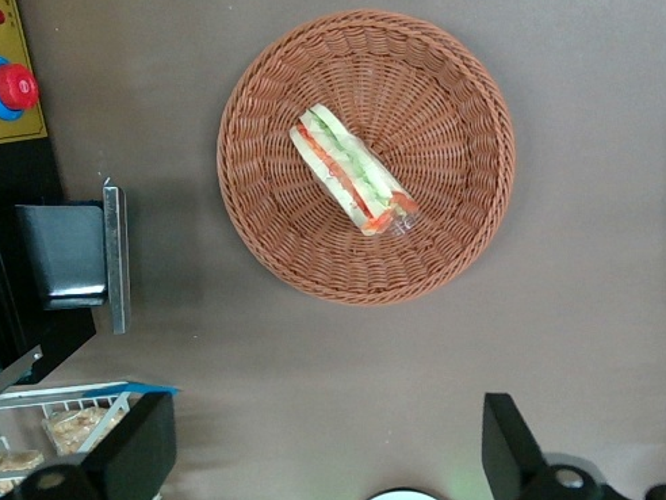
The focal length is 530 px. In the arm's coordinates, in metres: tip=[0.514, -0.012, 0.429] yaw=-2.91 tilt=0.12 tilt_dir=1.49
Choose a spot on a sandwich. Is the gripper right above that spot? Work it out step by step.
Sandwich: pixel (351, 171)
Going straight down, the gripper lands at: (368, 196)
Gap right in the picture: about -0.016 m
Gap up in the picture: about 0.019 m
Picture right, in the arm's axes = (cos(yaw), sin(yaw)) = (cos(-2.91), sin(-2.91)) = (-0.973, -0.230)
Picture up, in the arm's axes = (-sin(yaw), cos(yaw)) = (0.230, -0.973)
Move = gap right * picture right + gap up * picture up = -0.016 * (-0.973, -0.230) + 0.019 * (0.230, -0.973) = (0.020, -0.015) m
Goal = tip + move = (0.514, -0.012) + (0.020, -0.015) = (0.534, -0.027) m
Distance to move = sqrt(0.020^2 + (-0.015)^2) = 0.025 m
Lined up (within 0.02 m)? 0.025 >= 0.02, so no
